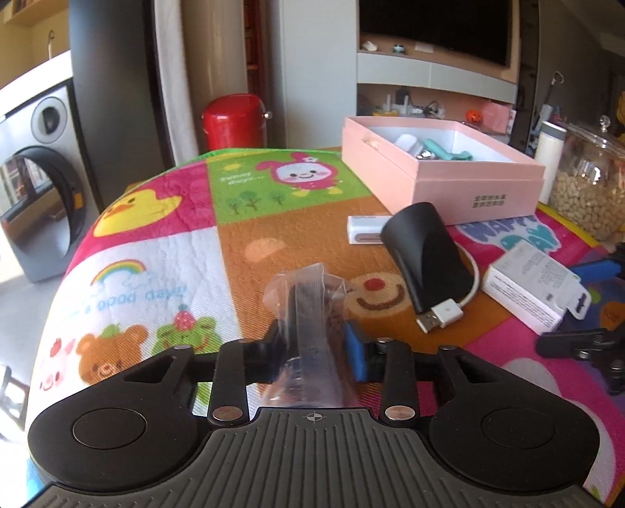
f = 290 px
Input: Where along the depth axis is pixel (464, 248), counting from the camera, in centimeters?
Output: 24 centimeters.
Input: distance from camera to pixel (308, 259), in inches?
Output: About 9 inches from the camera.
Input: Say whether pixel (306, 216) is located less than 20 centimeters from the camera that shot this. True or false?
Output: false
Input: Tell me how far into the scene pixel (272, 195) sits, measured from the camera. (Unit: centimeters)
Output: It's 32 centimeters away.
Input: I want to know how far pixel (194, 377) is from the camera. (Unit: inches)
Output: Roughly 3 inches.
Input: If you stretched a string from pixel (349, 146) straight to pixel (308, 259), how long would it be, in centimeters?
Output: I get 21 centimeters.
